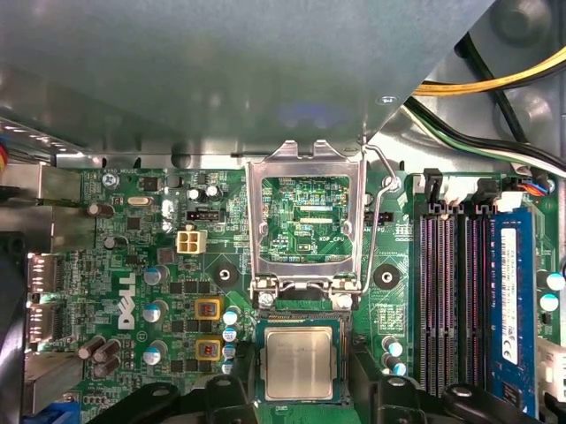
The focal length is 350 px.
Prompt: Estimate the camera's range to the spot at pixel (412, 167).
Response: About 17.3 cm.

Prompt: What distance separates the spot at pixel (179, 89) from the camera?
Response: About 9.3 cm.

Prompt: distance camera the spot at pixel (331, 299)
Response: About 16.0 cm.

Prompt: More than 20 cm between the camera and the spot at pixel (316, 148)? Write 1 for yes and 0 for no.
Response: 0

